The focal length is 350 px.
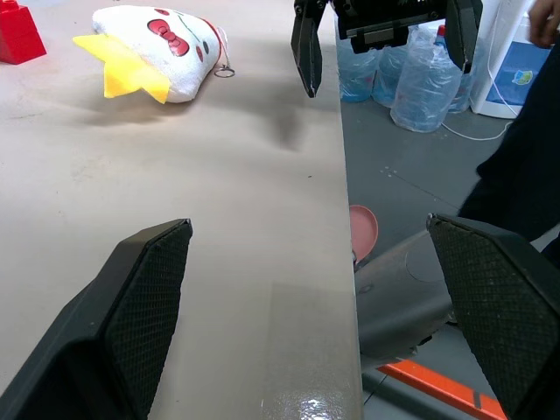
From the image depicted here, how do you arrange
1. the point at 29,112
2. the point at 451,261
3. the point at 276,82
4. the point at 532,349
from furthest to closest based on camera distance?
the point at 276,82 > the point at 29,112 > the point at 451,261 > the point at 532,349

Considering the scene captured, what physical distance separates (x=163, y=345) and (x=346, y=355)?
66mm

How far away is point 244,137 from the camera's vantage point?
213 mm

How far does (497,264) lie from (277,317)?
0.08 m

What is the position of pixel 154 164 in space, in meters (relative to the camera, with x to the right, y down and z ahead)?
(-0.069, -0.025, 0.189)

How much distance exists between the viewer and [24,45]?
11.09 inches

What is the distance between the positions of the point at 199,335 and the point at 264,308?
25 mm

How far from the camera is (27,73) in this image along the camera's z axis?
10.71 inches

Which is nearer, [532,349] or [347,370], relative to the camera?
[532,349]

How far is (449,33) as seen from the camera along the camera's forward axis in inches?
7.46

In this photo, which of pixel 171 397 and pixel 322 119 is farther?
pixel 322 119

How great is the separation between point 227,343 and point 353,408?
4.5 cm

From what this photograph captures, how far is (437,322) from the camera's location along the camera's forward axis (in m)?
0.31

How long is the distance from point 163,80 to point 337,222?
141mm

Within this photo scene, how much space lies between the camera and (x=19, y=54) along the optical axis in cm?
28.1

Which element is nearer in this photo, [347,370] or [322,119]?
[347,370]

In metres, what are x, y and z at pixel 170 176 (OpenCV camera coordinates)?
(-0.058, -0.018, 0.182)

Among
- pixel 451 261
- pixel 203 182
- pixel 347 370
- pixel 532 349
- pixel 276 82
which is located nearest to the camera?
pixel 532 349

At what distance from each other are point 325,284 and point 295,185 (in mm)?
62

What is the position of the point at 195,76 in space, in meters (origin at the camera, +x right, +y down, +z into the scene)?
(-0.058, -0.091, 0.233)

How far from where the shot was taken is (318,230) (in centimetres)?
15.8

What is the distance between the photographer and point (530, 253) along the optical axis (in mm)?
69

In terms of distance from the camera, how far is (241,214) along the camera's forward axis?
0.535ft
